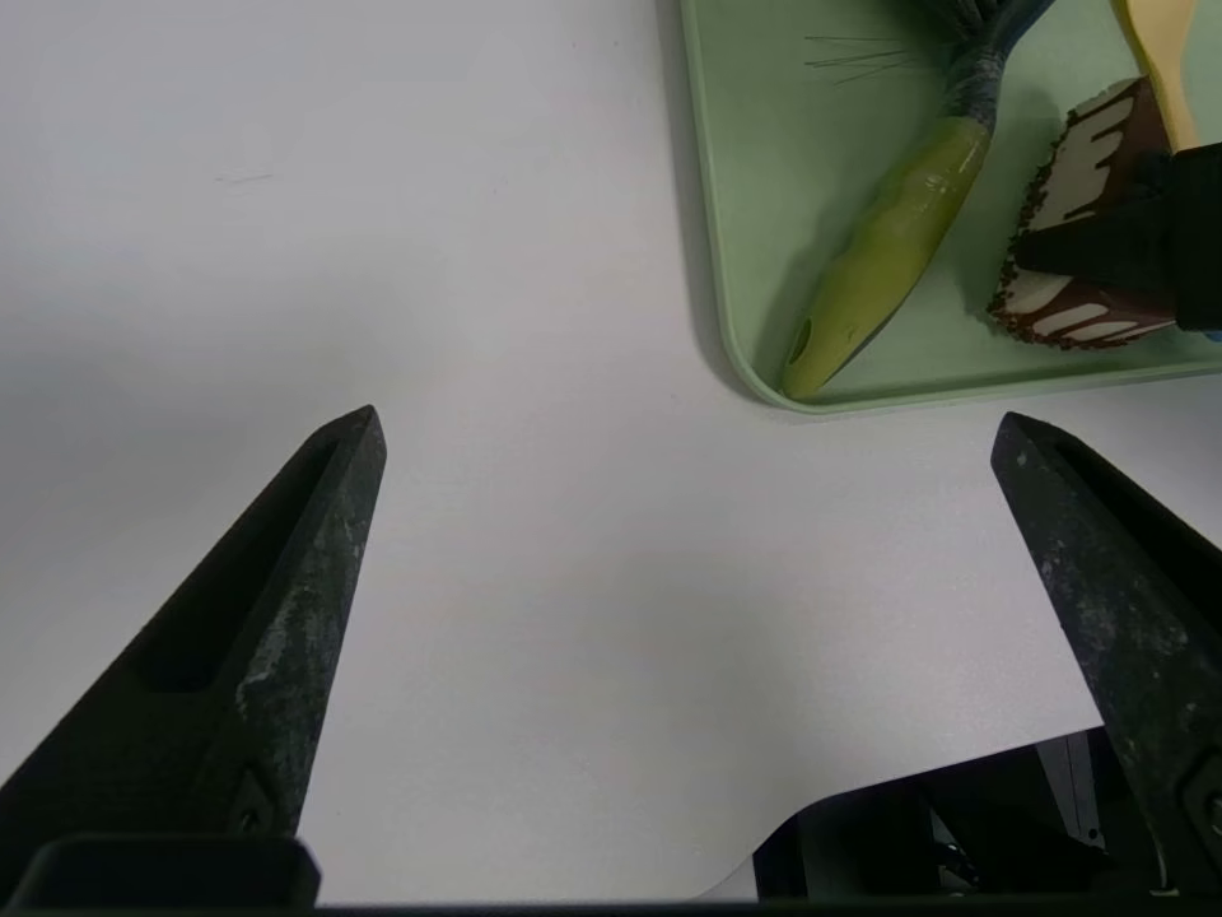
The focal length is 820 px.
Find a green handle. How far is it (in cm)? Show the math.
Pixel: (870, 278)
Opposite edges: (794, 399), (970, 120)
Size in the image = √((970 - 794)² + (399 - 120)²) = 330 px
Actual size ≈ 11.8 cm
Depth = focal length × actual size / size in the image = 820 × 11.8 / 330 = 29.3 cm
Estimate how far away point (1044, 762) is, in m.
0.438
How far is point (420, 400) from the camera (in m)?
0.270
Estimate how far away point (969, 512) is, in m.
0.323
